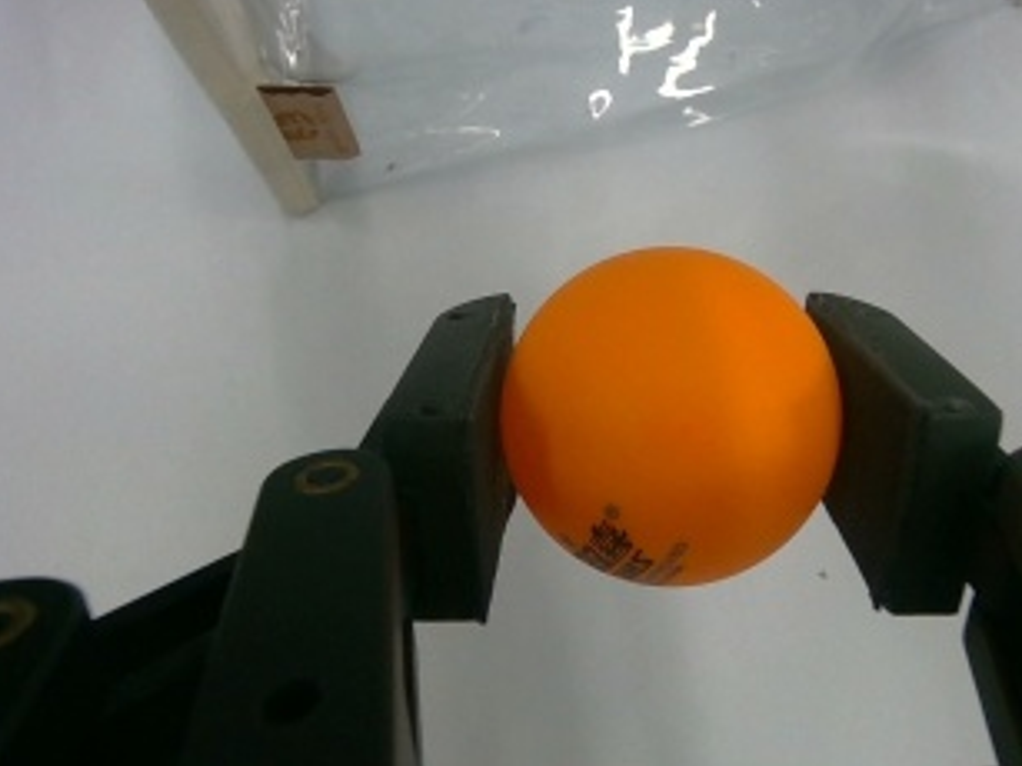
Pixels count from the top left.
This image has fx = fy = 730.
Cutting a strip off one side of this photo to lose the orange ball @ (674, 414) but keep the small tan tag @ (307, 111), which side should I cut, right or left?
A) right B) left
A) right
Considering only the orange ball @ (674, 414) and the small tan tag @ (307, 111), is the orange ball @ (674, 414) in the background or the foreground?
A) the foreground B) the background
A) the foreground
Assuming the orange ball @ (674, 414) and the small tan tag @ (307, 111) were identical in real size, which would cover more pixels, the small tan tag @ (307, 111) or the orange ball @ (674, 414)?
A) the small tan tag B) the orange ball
B) the orange ball
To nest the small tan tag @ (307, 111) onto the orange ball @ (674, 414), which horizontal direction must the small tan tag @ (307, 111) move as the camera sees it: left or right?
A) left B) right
B) right
